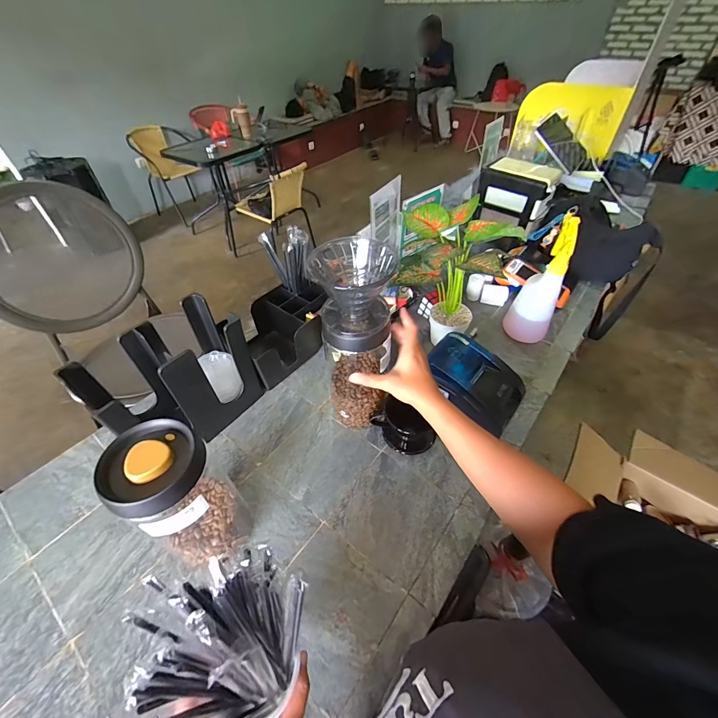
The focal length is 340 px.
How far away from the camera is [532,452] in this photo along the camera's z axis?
157.4 cm

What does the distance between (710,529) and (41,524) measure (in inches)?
53.23

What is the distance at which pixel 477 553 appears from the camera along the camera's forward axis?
820 mm

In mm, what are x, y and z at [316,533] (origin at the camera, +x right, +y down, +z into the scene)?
(-63, 258, 506)

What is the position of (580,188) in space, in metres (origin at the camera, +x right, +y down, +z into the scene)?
(0.713, -0.549, 1.106)

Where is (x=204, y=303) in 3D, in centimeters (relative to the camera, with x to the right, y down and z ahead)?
(-26.7, -9.6, 59.1)

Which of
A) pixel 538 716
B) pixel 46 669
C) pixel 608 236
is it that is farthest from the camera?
pixel 608 236

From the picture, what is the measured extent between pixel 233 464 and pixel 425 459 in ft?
1.07

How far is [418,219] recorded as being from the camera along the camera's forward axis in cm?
64.3

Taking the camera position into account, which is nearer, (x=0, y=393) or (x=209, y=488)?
(x=209, y=488)

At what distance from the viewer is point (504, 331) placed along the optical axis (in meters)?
0.80

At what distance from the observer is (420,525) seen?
0.51 m

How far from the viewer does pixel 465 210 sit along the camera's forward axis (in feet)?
2.04

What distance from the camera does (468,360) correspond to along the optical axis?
61.3 cm

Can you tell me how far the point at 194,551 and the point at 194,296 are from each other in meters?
0.39

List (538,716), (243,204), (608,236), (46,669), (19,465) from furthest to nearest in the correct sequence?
1. (243,204)
2. (19,465)
3. (608,236)
4. (46,669)
5. (538,716)

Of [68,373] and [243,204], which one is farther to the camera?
[243,204]

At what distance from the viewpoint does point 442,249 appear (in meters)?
0.60

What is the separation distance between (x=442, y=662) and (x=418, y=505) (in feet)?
0.97

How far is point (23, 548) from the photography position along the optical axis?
50.0 centimetres

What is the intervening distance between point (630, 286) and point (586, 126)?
2.602 ft

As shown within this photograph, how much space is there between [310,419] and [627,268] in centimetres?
91.8

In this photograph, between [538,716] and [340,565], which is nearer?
[538,716]
